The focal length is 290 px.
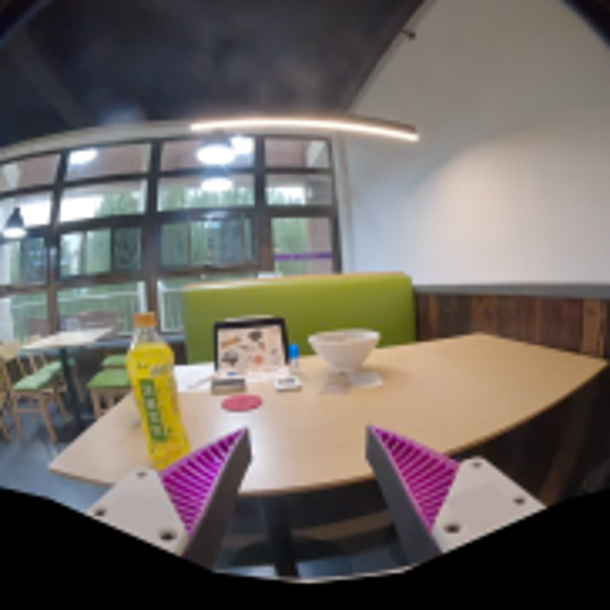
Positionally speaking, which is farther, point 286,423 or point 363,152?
point 363,152

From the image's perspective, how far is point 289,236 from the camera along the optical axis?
3.392 m

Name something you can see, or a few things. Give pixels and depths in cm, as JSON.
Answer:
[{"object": "bottle", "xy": [155, 387], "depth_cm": 33.3}, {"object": "long lamp", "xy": [310, 125], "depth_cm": 128.0}, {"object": "pale wooden table", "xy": [437, 397], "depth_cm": 55.6}, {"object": "green bench", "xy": [330, 303], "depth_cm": 160.8}, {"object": "white bowl", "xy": [343, 353], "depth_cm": 76.8}]

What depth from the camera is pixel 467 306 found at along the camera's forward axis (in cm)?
124.6

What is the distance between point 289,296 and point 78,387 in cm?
253.8

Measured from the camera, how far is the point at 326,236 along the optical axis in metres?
3.516

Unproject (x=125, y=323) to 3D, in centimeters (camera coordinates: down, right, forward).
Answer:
(19.2, -207.1, 292.0)

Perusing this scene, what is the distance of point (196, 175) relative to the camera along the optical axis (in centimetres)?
301.7

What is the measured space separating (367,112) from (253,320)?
2.610 metres

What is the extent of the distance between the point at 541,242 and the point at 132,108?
12.666 ft

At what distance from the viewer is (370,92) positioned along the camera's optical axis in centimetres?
229.2

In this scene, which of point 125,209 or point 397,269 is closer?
point 397,269

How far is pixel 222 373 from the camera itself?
31.24 inches

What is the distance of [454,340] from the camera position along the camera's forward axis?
1065mm

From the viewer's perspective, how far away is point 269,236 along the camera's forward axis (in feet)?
10.832

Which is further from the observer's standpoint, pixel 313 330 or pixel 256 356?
pixel 313 330

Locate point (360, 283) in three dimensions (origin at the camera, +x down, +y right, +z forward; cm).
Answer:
(-12.6, 31.5, 165.1)

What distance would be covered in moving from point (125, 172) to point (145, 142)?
45.1cm
